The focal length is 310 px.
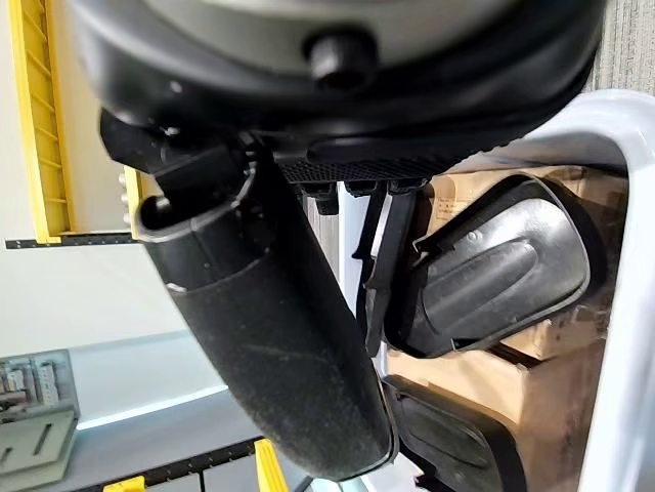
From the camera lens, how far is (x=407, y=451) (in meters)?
0.443

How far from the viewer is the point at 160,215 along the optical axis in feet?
0.208

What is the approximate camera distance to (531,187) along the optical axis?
0.289 meters

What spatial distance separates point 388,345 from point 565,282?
10.45 inches

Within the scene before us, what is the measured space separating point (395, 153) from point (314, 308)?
1.54 inches

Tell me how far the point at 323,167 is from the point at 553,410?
394 millimetres

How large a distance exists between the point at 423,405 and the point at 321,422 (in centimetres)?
37.4

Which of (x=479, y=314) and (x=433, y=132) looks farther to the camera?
(x=479, y=314)

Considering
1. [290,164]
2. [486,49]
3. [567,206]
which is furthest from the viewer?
[567,206]

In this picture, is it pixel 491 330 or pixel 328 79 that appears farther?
pixel 491 330

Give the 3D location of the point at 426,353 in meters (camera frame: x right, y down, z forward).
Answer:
(0.138, 0.132, 0.420)

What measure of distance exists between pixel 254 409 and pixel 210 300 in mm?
33

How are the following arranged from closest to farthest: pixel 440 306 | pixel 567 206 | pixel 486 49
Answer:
pixel 486 49
pixel 567 206
pixel 440 306

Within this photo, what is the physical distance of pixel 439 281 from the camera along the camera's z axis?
39.0cm

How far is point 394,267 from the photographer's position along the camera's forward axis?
432 millimetres

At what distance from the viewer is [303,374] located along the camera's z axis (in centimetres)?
7.5

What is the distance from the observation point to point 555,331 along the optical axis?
1.005 ft

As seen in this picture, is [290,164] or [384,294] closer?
[290,164]

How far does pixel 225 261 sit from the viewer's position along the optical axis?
0.061 m

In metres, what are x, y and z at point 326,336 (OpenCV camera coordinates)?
(0.001, 0.019, 0.073)

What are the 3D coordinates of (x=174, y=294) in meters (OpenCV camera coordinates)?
(-0.031, 0.008, 0.065)

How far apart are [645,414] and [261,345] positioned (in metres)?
0.229

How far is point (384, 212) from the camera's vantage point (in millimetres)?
421
